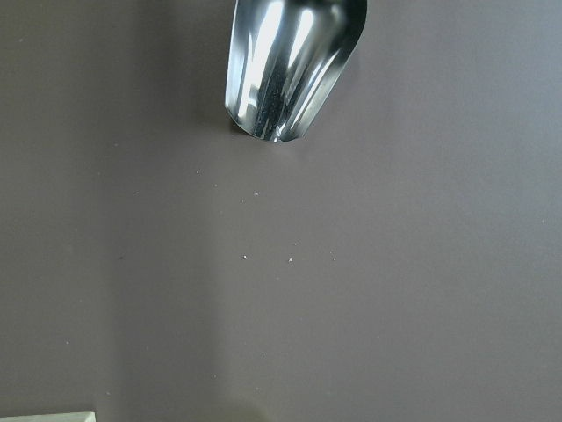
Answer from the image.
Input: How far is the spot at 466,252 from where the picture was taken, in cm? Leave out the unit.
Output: 35.0
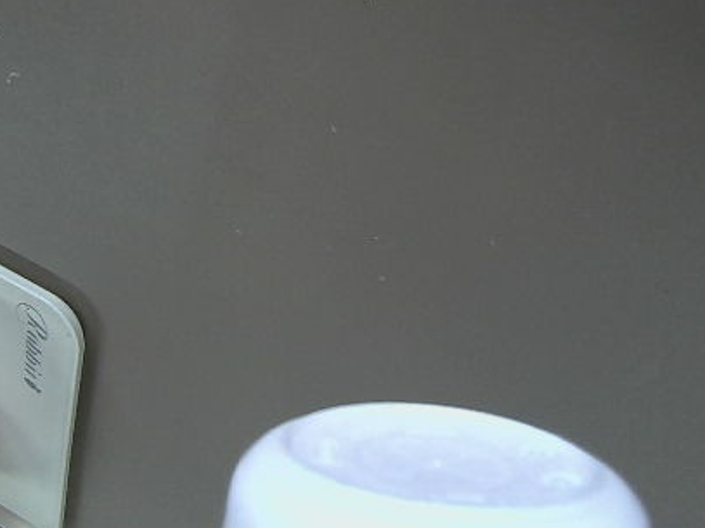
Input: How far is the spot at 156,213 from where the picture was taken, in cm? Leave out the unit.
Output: 49.0
